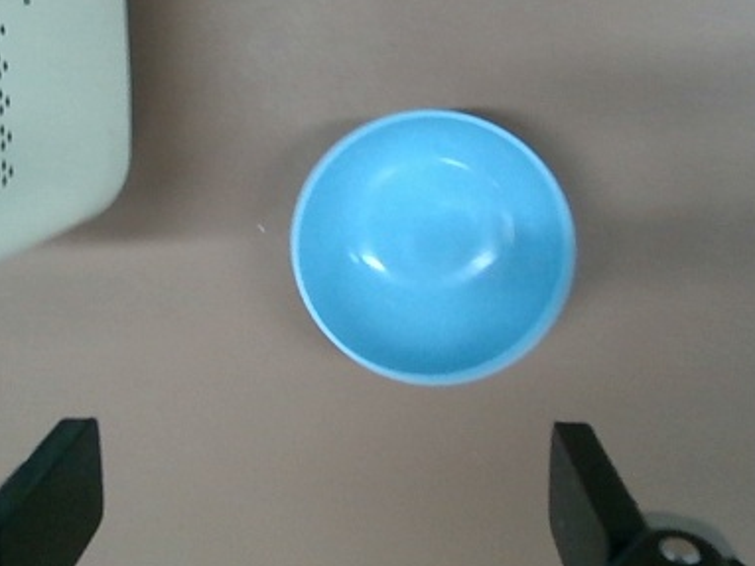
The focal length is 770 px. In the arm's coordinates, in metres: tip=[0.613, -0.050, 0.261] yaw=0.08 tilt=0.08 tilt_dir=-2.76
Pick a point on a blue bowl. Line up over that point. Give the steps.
Blue bowl: pixel (434, 237)
Spot straight below the gripper: (388, 244)
Gap right in the picture ~ 0.024 m
Gap up in the picture ~ 0.003 m
Picture right, in the arm's axes = (cos(yaw), sin(yaw)) = (cos(0.08), sin(0.08)) = (0.997, 0.080)
Picture up, in the arm's axes = (-sin(yaw), cos(yaw)) = (-0.080, 0.997)
Move = gap right * picture right + gap up * picture up = 0.024 * (0.997, 0.080) + 0.003 * (-0.080, 0.997) = (0.024, 0.005) m
New position = tip + move = (0.613, -0.050) + (0.024, 0.005) = (0.637, -0.045) m
Length of the move = sqrt(0.024**2 + 0.005**2) = 0.025 m
Lined up before moving (within 0.02 m)? 0.025 >= 0.02, so no
